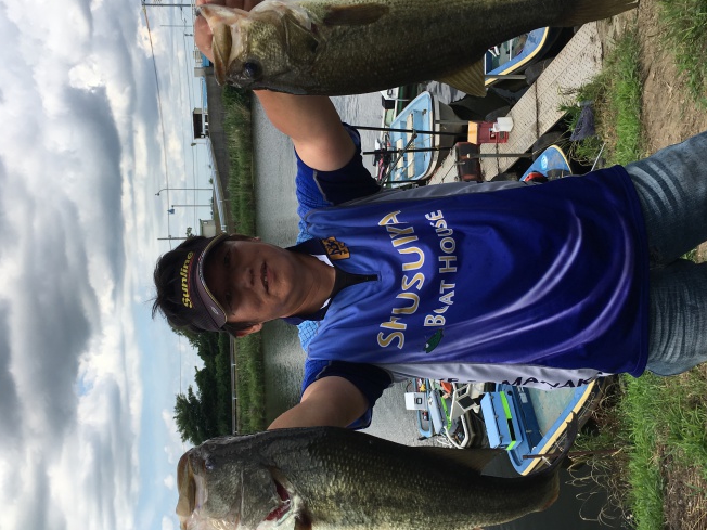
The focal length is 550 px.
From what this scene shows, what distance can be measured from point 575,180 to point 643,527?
420 cm

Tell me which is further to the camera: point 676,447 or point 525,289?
point 676,447

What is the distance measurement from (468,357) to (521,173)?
690cm

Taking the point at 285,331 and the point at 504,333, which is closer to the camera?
the point at 504,333

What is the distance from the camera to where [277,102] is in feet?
7.58

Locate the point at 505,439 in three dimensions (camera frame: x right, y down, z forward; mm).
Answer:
(2194, 2515, 7798)

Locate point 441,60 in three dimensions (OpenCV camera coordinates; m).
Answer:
(0.36, -0.83, 2.25)

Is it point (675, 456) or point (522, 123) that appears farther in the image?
point (522, 123)

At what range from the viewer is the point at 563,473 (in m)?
8.10

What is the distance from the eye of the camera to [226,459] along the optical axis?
1.96 m

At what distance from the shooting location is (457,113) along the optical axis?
11125mm

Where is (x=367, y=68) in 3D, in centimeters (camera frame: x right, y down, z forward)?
(5, -74, 211)

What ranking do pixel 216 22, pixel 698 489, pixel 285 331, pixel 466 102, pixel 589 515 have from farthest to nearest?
pixel 285 331 > pixel 466 102 > pixel 589 515 > pixel 698 489 > pixel 216 22

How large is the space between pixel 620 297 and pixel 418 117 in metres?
9.77

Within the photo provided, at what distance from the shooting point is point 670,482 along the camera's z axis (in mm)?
4597

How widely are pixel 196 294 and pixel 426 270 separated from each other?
1026mm

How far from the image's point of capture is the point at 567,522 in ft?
27.5

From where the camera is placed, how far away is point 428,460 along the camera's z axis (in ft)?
7.41

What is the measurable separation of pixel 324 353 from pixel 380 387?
28 centimetres

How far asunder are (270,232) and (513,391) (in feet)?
52.1

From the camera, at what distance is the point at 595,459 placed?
6.33 metres

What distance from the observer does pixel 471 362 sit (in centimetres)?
221

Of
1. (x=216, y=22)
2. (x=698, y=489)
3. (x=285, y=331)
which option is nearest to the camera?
(x=216, y=22)
